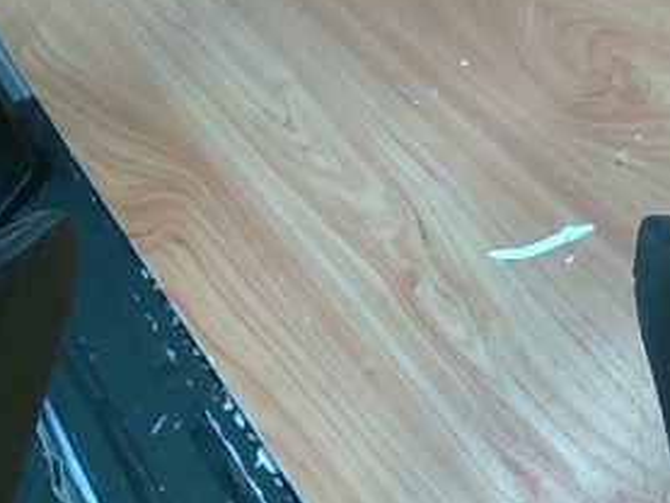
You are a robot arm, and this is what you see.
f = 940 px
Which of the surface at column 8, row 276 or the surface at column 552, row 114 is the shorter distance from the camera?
the surface at column 8, row 276
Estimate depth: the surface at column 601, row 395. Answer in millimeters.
262 millimeters
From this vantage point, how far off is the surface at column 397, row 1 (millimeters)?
342 millimeters
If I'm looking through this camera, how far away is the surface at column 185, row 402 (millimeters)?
347 millimeters
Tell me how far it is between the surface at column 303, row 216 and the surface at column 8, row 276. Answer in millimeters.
211 millimeters
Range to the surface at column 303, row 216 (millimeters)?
340 millimeters
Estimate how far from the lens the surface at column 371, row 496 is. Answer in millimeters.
294 millimeters
